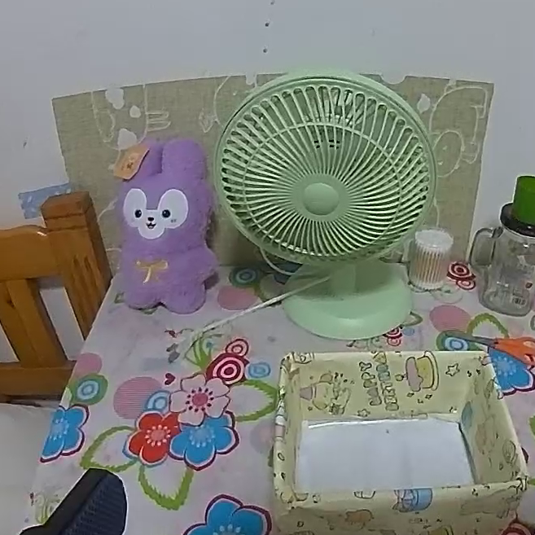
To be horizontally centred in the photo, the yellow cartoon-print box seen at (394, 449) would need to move left.
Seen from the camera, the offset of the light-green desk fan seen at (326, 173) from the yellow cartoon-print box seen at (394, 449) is 7 cm to the left, 26 cm up and 5 cm back.
